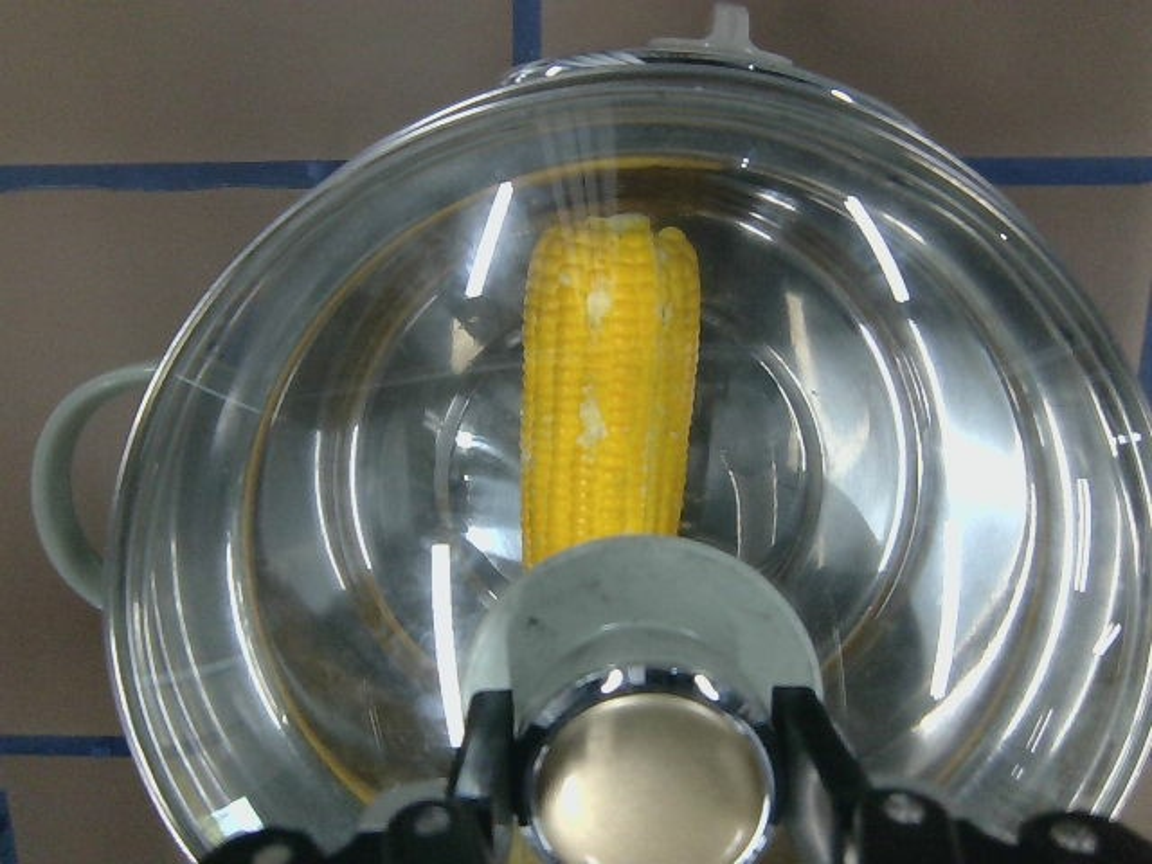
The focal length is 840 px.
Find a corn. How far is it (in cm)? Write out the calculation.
Pixel: (614, 287)
Edges: (525, 389), (692, 392)
Size in pixels = √((692 - 525)² + (392 - 389)²) = 167 px
Actual size ≈ 4.8 cm
Distance = focal length · actual size / size in pixels = 840 · 4.8 / 167 = 24.1 cm
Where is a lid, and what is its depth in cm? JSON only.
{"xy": [922, 431], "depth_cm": 27.2}
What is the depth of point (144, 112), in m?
0.305
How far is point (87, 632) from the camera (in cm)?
34.0
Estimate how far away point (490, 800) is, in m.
0.119
